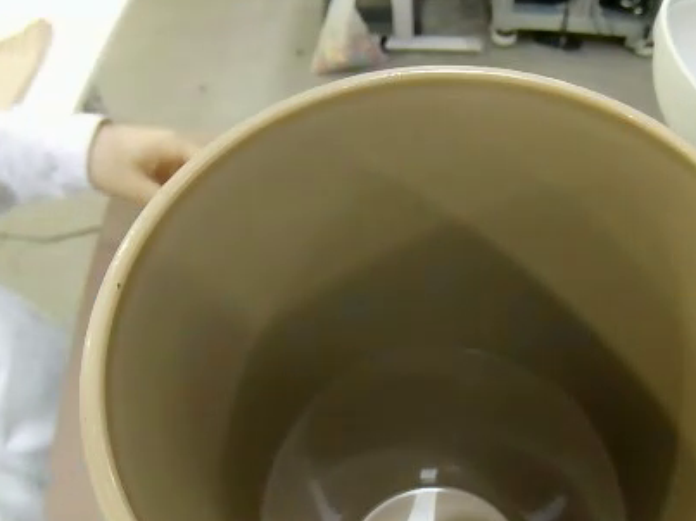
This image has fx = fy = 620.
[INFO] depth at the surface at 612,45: 198.1 centimetres
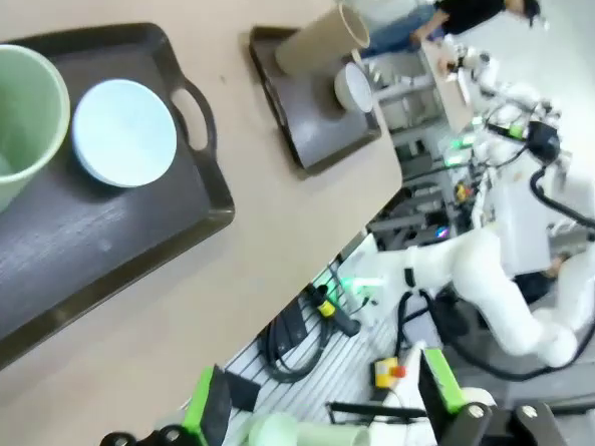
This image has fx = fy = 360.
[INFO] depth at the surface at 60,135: 17.5 centimetres
